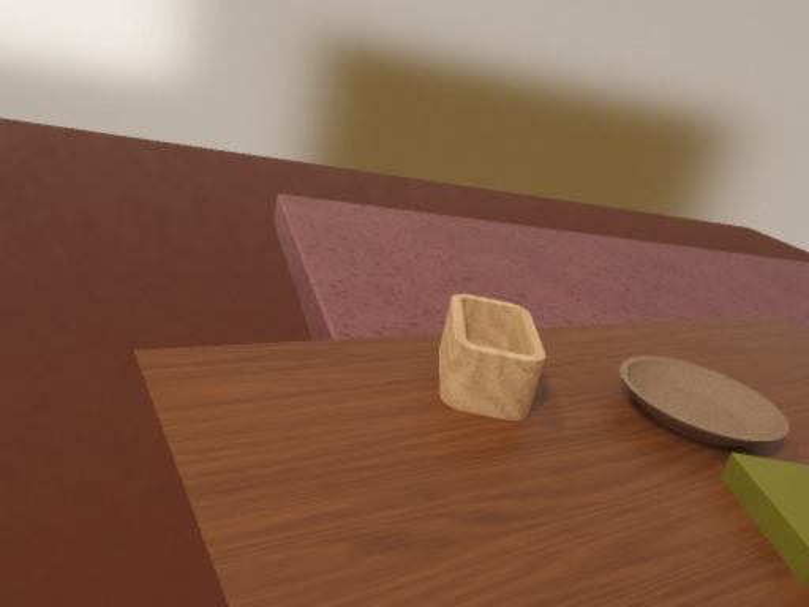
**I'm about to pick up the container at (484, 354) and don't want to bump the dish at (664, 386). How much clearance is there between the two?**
5.1 centimeters

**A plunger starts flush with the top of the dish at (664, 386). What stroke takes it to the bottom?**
1.1 centimeters

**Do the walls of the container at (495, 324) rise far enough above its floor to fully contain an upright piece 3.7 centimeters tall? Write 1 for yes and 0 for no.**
0

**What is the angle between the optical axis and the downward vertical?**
69 degrees

